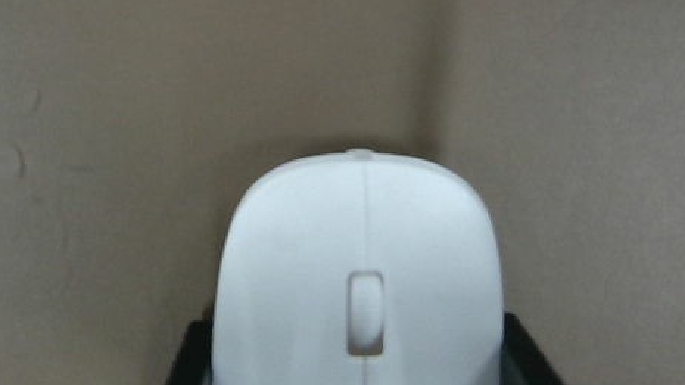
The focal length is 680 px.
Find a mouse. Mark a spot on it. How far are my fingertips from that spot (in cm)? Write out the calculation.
Where the fingertips would meet: pixel (351, 356), depth: about 16.0 cm
Mouse: pixel (357, 341), depth: about 13.0 cm
Ahead = object depth - fingertip depth = 13.0 - 16.0 = -3.0 cm
Right of the fingertips: about -0.1 cm
Down from the fingertips: about -1.4 cm
Straight-line distance = sqrt(ahead^2 + right^2 + down^2) = sqrt((-3.0)^2 + (-0.1)^2 + (-1.4)^2) = 3.3 cm
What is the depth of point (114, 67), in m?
0.14
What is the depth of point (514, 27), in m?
0.14
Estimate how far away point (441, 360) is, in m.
0.13
